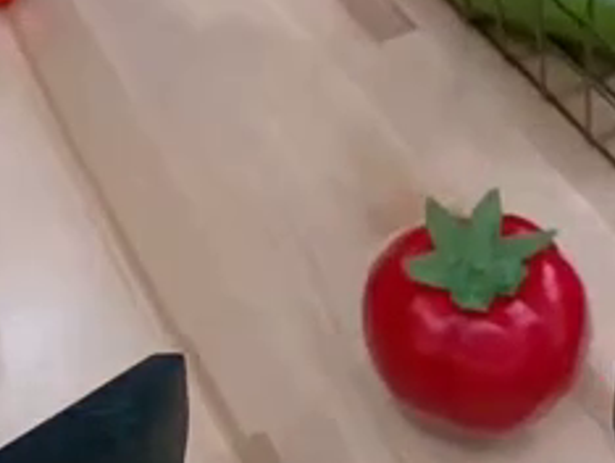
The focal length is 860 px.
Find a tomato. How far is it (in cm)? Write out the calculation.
Position in the image: (471, 288)
Edge pixels: (398, 239), (556, 397)
Apparent size = √((556 − 398)² + (397 − 239)²) = 223 px
Physical size ≈ 6.5 cm
Depth = focal length × physical size / apparent size = 860 × 6.5 / 223 = 25.1 cm
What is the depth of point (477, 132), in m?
0.359
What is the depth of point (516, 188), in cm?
34.1
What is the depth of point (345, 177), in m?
0.349
